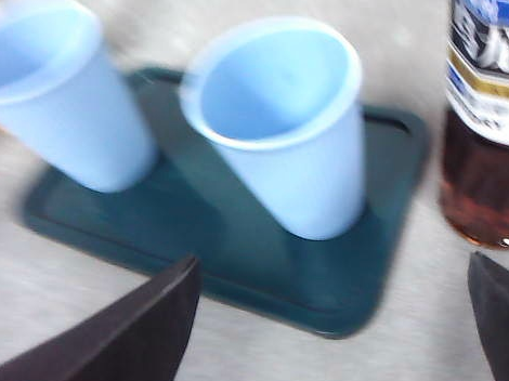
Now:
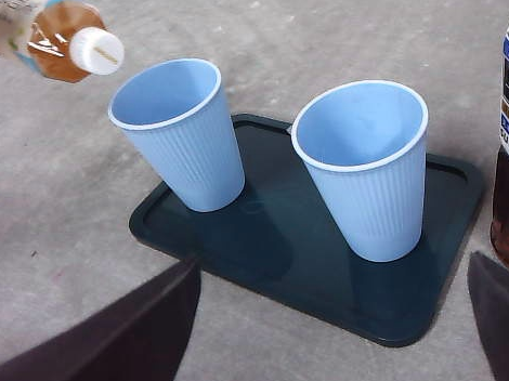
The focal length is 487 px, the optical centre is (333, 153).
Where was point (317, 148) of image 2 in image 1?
[230, 120]
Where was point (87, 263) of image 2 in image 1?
out of view
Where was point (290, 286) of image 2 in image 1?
[215, 277]
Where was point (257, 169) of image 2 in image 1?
[168, 134]
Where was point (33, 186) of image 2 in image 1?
out of view
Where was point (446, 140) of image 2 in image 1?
[385, 87]
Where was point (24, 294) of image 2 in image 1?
out of view
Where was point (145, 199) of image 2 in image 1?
[29, 181]
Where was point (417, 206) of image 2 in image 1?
[354, 175]
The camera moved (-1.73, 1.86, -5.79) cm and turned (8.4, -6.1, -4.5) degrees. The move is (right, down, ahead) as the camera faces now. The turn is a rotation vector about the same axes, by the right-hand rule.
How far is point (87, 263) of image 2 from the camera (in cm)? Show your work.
Match in image 1: out of view, so can't triangulate
Depth by eye: about 40.0 cm
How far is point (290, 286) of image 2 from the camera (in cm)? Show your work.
Match in image 1: (215, 277)
Lens distortion: small
Without the rotation = (215, 277) rotated by (-8.4, 6.1, 4.5) degrees = (252, 345)
Disparity in y = 345 - 286 = 59 px
Pixels from centre = 345 - 153 = 192 px
Depth = (focal length * move down - pixels from centre * move ahead) / disparity = (487 * 1.86 - 192 * (-5.79)) / 59 = (905.82 - (-1111.68)) / 59 = 2017.5 / 59 = 34.2 cm
